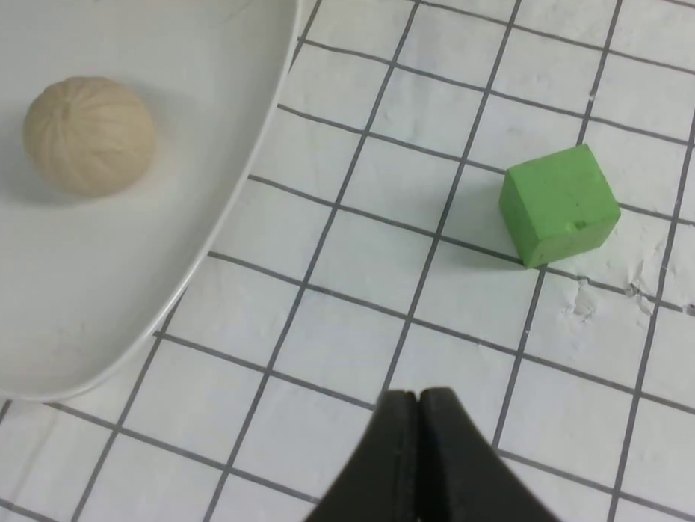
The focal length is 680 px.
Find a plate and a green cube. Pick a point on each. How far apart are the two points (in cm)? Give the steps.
Plate: pixel (42, 274), depth ≈ 28.5 cm
Green cube: pixel (557, 201), depth ≈ 26.6 cm
Gap in the image plane ≈ 21.3 cm
Depth gap = 28.5 - 26.6 = 1.9 cm
Total distance = √(gap in the image plane² + depth gap²) = √(21.3² + 1.9²) = 21.4 cm
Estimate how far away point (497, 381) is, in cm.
27.6
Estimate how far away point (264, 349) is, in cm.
28.3
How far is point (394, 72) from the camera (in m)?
0.34
